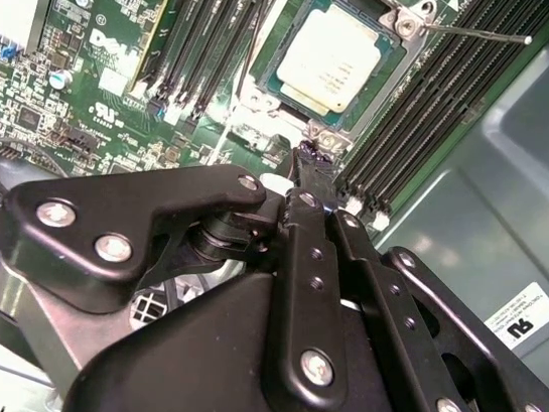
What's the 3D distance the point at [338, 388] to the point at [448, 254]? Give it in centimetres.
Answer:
15.7 cm
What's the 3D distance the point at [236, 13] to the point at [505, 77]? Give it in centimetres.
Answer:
14.4 cm
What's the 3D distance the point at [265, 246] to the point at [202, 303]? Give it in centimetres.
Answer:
4.5 cm
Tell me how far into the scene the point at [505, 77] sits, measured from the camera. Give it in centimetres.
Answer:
20.7 cm
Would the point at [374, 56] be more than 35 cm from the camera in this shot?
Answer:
no
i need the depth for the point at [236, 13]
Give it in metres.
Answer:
0.194 m
